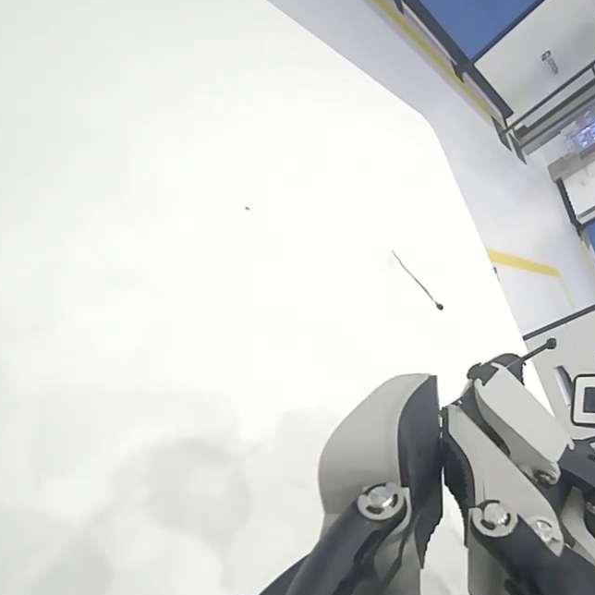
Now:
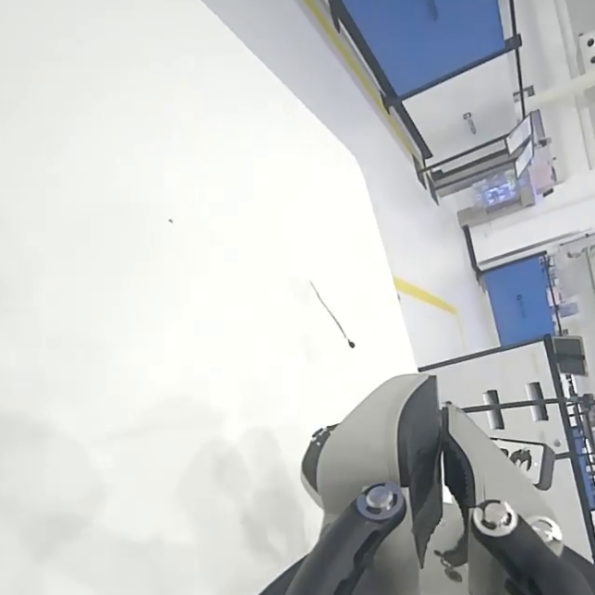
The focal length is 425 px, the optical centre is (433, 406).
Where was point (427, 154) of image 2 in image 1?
[507, 112]
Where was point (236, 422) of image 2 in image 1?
[323, 403]
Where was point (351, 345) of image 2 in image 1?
[439, 307]
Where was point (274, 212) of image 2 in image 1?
[340, 184]
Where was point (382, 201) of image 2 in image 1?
[468, 172]
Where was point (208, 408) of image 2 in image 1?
[291, 391]
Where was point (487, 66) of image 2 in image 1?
out of view
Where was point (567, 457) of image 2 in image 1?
out of view
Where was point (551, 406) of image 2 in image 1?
out of view
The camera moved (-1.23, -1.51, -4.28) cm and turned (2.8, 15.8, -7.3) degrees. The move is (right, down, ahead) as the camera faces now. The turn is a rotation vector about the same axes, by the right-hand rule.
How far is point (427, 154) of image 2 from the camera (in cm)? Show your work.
Match in image 1: (507, 112)
Lens distortion: small
With the camera's turn undone = (507, 112) rotated by (-2.8, -15.8, 7.3) degrees = (422, 151)
Parallax in x = 422 − 427 = -5 px, too small to triangulate
Depth by eye ≈ 356.6 cm
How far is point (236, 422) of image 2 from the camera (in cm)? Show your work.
Match in image 1: (323, 403)
Lens distortion: small
With the camera's turn undone = (323, 403) rotated by (-2.8, -15.8, 7.3) degrees = (185, 401)
Parallax in x = 185 − 236 = -51 px
Pixels from centre = 185 − 433 = -248 px
Depth = (focal length × move right − pixels from centre × move ahead) ÷ parallax = (425 × (-1.23) − (-248) × (-4.28)) ÷ (-51) = (-522.75 − 1061.44) ÷ (-51) = -1584.19 ÷ (-51) = 31.1 cm
